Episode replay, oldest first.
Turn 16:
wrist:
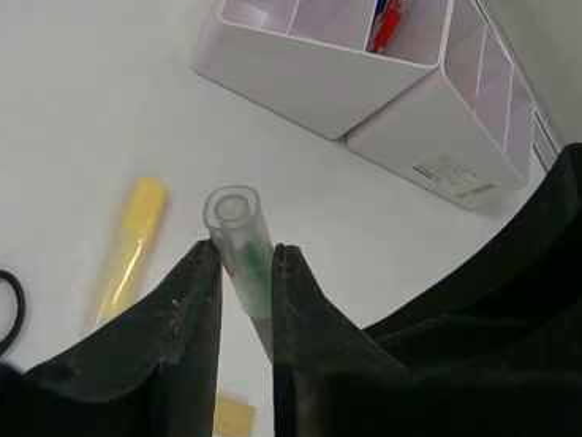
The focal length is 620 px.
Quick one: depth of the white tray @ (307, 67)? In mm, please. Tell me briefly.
Roughly 446 millimeters from the viewpoint.
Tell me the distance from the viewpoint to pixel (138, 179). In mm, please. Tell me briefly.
Looks like 439 millimeters.
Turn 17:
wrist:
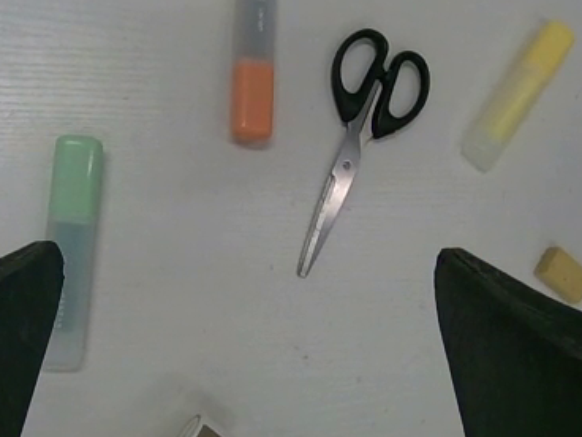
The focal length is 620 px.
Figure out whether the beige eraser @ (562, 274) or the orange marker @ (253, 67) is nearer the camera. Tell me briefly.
It looks like the orange marker is nearer.
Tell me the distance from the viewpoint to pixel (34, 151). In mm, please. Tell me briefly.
318 millimeters or so.
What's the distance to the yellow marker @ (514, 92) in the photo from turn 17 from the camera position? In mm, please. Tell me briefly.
The yellow marker @ (514, 92) in the photo from turn 17 sits about 406 millimeters away.
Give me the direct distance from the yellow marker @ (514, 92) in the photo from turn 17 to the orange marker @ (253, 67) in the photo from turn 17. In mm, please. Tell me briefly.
It's about 178 millimeters.
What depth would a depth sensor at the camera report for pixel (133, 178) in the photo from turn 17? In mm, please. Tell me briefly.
About 333 millimeters.
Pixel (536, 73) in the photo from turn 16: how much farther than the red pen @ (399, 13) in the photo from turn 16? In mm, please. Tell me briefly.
Around 271 millimeters deeper.
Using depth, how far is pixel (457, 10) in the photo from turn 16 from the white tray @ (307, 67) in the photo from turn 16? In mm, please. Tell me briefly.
Straight line: 136 millimeters.
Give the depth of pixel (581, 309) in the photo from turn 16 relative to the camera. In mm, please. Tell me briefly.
Maybe 133 millimeters.
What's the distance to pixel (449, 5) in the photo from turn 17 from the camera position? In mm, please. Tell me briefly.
Looks like 409 millimeters.
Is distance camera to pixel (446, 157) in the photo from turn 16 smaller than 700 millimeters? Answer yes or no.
yes
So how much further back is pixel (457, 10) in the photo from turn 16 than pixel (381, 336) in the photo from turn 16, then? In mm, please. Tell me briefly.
It's 293 millimeters deeper.
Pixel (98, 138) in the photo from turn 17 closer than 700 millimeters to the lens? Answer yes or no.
yes
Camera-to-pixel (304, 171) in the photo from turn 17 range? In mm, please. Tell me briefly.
About 366 millimeters from the camera.
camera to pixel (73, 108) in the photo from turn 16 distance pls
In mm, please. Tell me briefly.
Maybe 433 millimeters.
